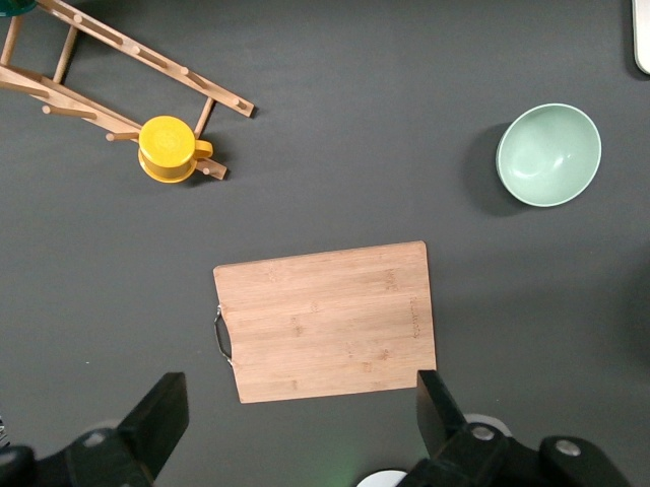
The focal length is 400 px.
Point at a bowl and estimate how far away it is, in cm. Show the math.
Pixel: (549, 149)
Edges: (515, 120), (584, 189)
Size in pixels = sqrt((584 - 515)^2 + (189 - 120)^2) = 98 px
True size ≈ 13.3 cm
Depth = focal length * true size / size in pixels = 400 * 13.3 / 98 = 54.3 cm
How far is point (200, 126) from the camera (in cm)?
58.2
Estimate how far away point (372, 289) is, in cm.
61.3
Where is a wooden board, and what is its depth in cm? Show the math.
Pixel: (330, 324)
Edges: (229, 336), (432, 312)
Size in pixels = sqrt((432 - 229)^2 + (336 - 312)^2) = 204 px
True size ≈ 32.8 cm
Depth = focal length * true size / size in pixels = 400 * 32.8 / 204 = 64.3 cm
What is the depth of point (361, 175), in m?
0.59
